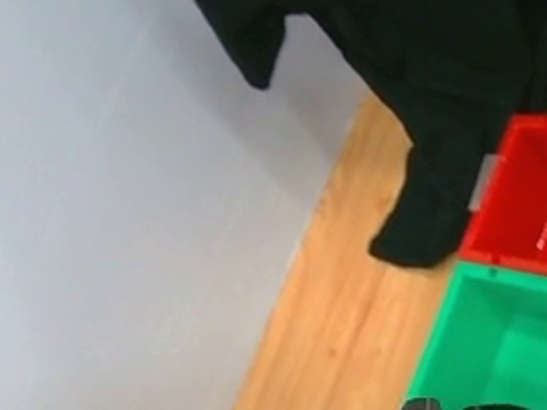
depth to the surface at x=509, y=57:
27.6 inches
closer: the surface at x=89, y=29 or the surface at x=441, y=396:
the surface at x=441, y=396
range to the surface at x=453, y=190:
27.3 inches
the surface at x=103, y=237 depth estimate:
29.4 inches
